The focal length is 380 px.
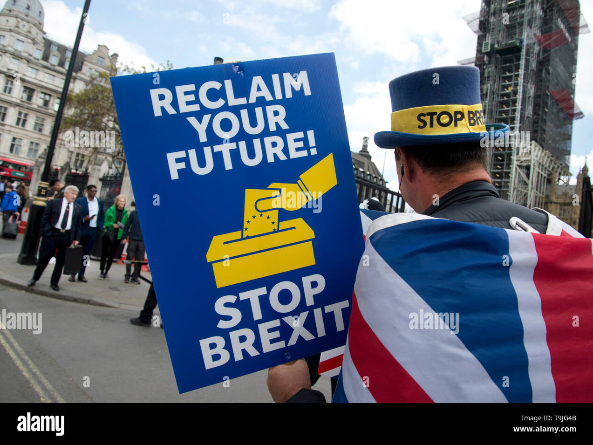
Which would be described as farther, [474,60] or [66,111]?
[474,60]

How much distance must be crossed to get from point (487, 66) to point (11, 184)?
49.5m

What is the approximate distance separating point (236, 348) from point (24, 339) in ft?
14.8

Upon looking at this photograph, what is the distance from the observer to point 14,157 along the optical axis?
161 feet

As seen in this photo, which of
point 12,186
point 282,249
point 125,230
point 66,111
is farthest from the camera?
point 66,111

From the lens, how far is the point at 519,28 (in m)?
45.4

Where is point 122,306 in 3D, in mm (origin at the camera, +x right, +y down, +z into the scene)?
(-2965, 1434, 6474)

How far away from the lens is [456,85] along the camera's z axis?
126cm

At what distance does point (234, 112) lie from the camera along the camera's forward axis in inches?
50.9

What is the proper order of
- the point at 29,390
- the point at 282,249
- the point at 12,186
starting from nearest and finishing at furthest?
1. the point at 282,249
2. the point at 29,390
3. the point at 12,186

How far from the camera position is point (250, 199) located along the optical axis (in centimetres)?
127

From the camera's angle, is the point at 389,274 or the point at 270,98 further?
the point at 270,98

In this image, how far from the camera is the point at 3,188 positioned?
24431mm

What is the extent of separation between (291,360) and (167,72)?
1.04 meters

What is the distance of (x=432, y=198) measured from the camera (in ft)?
3.98

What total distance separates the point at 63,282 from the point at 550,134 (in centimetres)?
5940

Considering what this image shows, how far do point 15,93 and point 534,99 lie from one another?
211 feet

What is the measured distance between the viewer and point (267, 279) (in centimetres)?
128

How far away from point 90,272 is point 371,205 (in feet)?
25.9

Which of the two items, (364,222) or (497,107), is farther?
(497,107)

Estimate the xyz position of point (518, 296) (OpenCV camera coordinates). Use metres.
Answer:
(0.52, 0.17, 0.89)

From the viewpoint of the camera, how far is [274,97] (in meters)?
1.33

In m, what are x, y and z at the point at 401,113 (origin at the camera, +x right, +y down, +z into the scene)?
(0.34, -0.36, 1.25)
